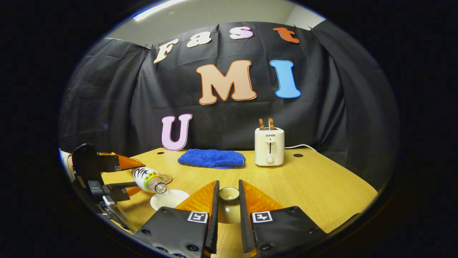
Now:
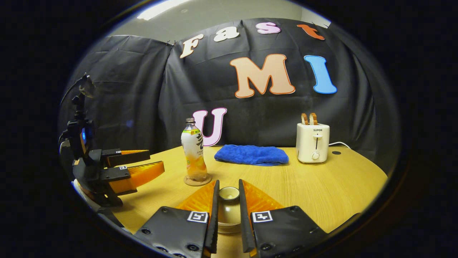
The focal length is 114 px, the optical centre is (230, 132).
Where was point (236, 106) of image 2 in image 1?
[200, 112]
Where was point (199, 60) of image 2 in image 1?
[170, 65]
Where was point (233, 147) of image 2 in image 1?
[196, 152]
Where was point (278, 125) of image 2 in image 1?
[239, 130]
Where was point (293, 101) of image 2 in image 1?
[255, 107]
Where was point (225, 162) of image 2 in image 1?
[187, 165]
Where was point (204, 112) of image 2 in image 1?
[172, 118]
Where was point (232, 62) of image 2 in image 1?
[198, 69]
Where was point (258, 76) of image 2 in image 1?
[221, 83]
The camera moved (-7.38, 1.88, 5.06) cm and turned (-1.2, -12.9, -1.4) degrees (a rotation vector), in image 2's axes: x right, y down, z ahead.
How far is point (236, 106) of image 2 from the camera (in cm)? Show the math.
Match in image 1: (200, 112)
Lens distortion: too large to triangulate
Estimated depth ≈ 76.9 cm
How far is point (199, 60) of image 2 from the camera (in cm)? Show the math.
Match in image 1: (170, 65)
Lens distortion: too large to triangulate
Estimated depth ≈ 80.3 cm
